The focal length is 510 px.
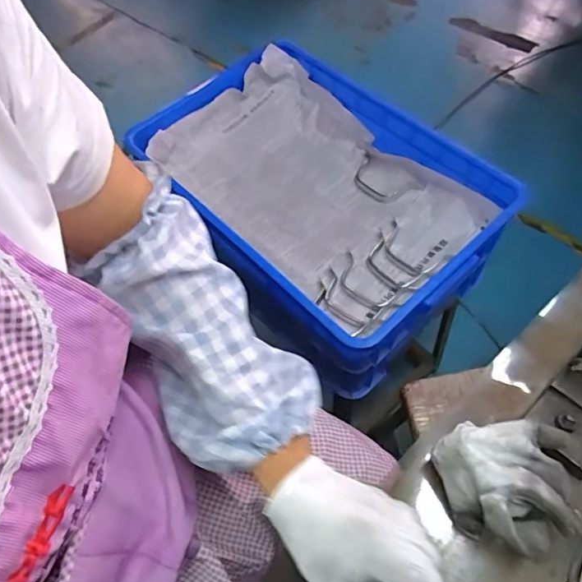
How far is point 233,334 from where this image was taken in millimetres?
388

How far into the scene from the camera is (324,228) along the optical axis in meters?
0.841

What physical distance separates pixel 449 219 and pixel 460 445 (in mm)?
515

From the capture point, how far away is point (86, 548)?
33.8 cm

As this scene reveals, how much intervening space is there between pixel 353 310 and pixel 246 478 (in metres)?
0.352

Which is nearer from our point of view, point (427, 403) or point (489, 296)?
point (427, 403)

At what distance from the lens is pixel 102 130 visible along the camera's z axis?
324mm

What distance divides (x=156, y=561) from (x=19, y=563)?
0.436 feet

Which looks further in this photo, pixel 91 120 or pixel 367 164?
pixel 367 164

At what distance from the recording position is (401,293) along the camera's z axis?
762 mm

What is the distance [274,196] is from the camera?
88.8 cm

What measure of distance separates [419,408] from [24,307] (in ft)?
2.421

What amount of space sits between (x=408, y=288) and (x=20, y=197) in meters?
0.600

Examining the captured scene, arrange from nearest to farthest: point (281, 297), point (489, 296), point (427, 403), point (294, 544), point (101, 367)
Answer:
1. point (101, 367)
2. point (294, 544)
3. point (281, 297)
4. point (427, 403)
5. point (489, 296)

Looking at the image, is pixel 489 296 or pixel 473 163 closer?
pixel 473 163

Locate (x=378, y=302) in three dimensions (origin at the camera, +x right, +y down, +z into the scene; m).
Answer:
(0.129, 0.017, 0.756)

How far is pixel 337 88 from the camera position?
0.864 meters

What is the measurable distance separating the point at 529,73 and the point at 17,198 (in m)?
2.121

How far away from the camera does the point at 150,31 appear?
217.1cm

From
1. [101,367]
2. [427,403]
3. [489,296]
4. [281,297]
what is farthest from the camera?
[489,296]

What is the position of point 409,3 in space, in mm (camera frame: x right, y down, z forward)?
(507, -1227, 2207)

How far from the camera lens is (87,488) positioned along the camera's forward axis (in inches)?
12.56

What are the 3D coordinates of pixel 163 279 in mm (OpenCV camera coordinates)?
(-97, -9, 391)
